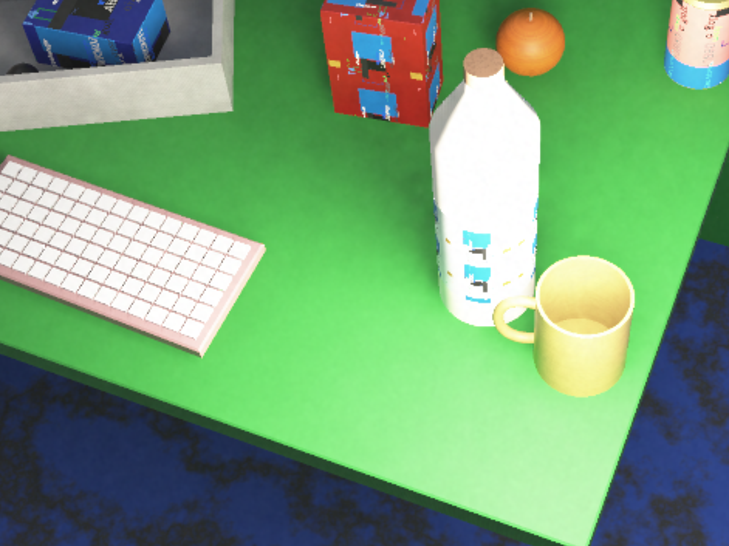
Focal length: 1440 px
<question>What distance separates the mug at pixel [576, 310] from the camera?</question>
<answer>1.30 m</answer>
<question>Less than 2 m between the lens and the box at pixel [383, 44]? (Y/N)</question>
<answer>Y</answer>
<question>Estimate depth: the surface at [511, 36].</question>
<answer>1.44 m</answer>
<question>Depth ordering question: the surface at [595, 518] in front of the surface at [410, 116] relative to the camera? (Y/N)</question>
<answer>Y</answer>
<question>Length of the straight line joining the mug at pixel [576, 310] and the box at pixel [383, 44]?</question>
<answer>0.31 m</answer>
